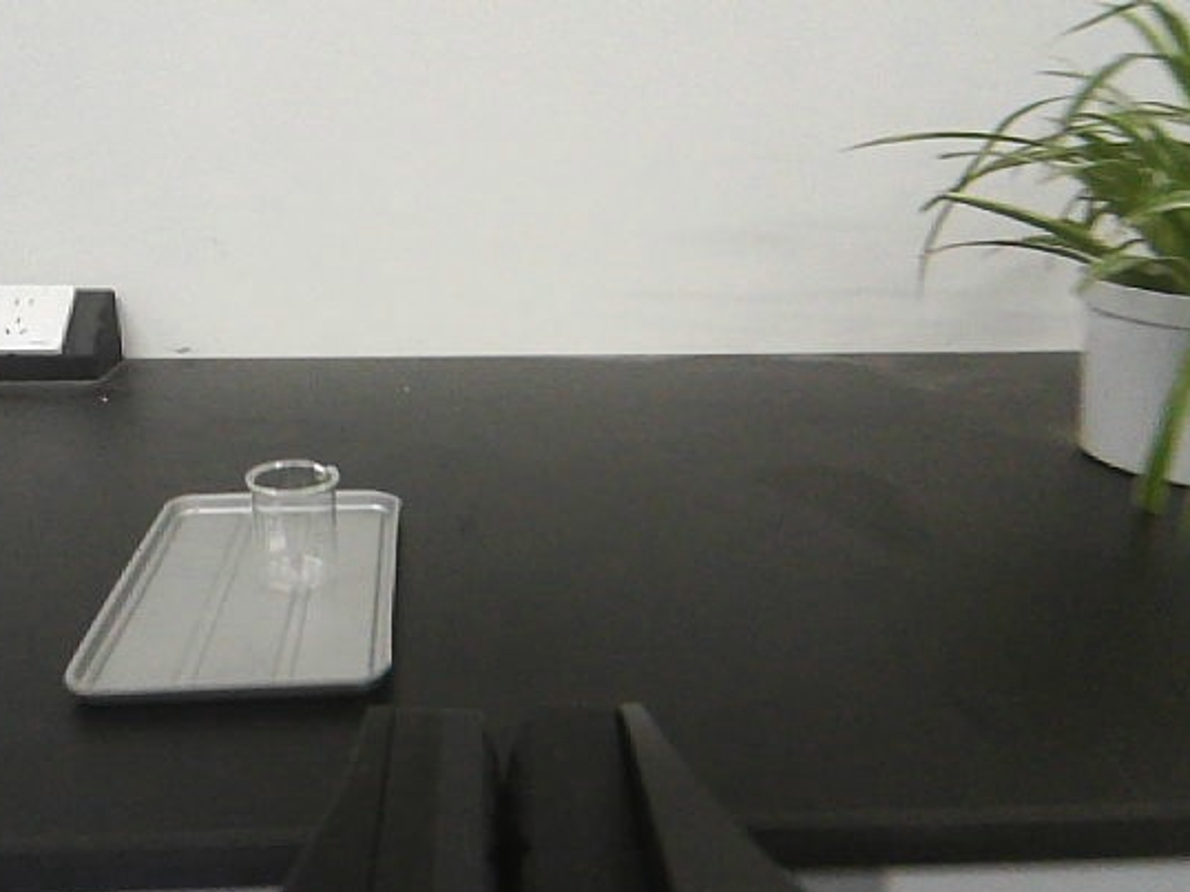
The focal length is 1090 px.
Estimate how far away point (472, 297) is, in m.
1.093
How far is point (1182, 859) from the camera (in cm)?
45.0
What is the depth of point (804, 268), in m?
1.104
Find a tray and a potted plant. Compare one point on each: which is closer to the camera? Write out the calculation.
Tray: pixel (180, 642), depth ≈ 53.8 cm
Potted plant: pixel (1131, 266), depth ≈ 74.1 cm
Comparison: 53.8 < 74.1
Closer: tray
